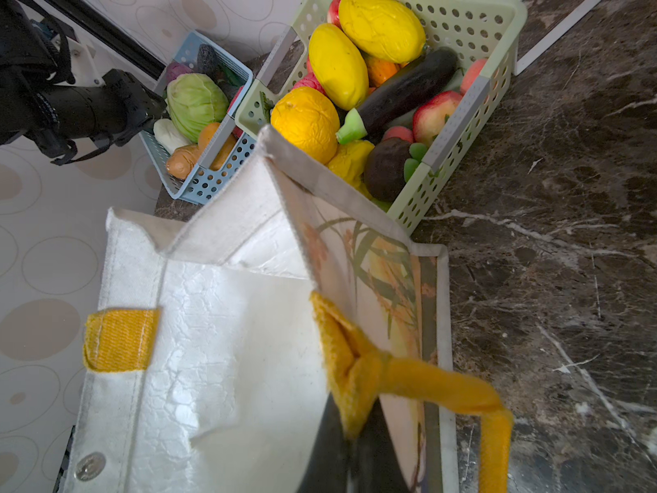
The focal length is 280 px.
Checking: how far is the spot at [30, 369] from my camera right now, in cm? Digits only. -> 55.2
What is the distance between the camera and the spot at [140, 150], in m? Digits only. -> 0.674
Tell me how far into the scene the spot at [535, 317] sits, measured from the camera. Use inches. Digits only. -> 8.8
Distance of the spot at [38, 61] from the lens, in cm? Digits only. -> 32.1
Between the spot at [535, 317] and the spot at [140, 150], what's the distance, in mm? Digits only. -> 798
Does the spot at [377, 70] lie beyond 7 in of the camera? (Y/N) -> Y
